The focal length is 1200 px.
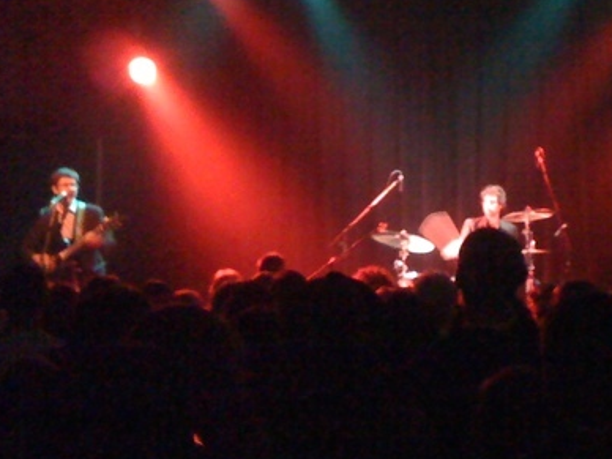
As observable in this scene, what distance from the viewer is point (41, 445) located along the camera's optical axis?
157cm

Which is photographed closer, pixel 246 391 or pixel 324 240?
pixel 246 391

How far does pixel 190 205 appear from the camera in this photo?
12.6 m

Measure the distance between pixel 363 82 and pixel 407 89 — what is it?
0.47 m

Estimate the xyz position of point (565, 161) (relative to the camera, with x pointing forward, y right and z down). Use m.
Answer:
(11.92, 2.62, -0.68)

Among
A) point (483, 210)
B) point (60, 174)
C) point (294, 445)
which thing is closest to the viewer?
point (294, 445)

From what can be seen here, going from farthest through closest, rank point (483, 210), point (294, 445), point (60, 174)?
point (483, 210)
point (60, 174)
point (294, 445)

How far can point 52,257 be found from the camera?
30.5ft

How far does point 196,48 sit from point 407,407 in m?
10.1

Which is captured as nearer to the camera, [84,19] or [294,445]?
[294,445]

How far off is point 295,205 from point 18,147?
301 centimetres

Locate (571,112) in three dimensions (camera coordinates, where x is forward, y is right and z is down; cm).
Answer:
(1185, 267, -117)

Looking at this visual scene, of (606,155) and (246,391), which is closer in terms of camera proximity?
(246,391)

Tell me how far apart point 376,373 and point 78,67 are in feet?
30.7

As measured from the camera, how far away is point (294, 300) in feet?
10.2

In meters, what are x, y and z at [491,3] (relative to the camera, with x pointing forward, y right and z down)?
(12.05, 1.89, -2.31)

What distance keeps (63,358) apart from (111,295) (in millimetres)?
480

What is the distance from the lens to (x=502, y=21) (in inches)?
475

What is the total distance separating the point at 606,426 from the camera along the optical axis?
2330mm

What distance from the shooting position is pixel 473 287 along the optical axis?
329 centimetres

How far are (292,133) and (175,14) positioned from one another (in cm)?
170

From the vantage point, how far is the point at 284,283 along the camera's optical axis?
350cm

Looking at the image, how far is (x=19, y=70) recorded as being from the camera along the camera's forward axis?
10.5 meters
